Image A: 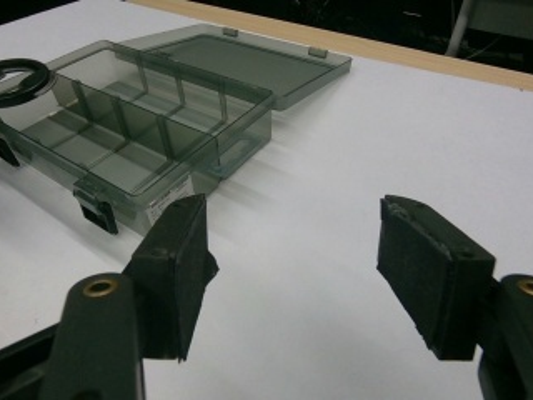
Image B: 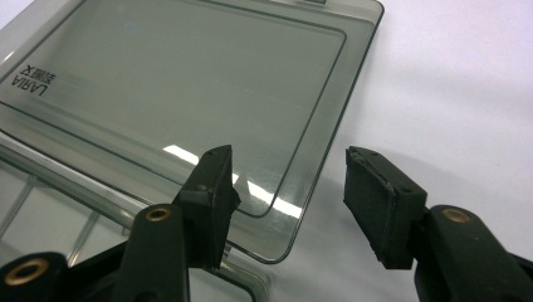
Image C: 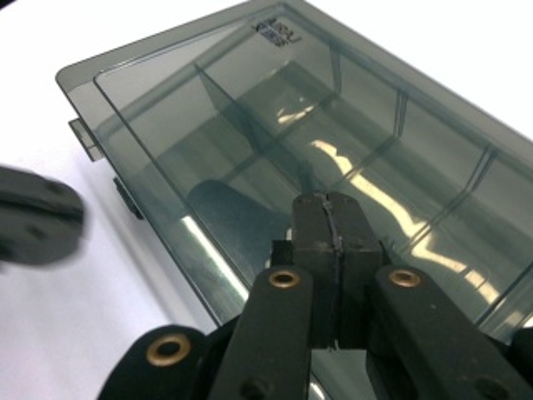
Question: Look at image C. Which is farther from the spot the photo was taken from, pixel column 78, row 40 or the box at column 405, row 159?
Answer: pixel column 78, row 40

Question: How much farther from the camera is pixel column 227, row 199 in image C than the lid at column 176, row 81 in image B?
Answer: 48 mm

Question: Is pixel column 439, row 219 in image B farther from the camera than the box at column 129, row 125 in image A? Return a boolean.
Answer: false

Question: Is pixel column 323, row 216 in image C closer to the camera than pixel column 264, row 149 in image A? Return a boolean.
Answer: true

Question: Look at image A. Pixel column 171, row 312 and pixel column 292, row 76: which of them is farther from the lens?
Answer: pixel column 292, row 76

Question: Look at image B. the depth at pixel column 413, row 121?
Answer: 127 mm

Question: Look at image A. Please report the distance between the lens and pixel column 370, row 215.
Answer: 227 mm

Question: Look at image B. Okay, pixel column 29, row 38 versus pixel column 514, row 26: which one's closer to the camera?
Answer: pixel column 514, row 26

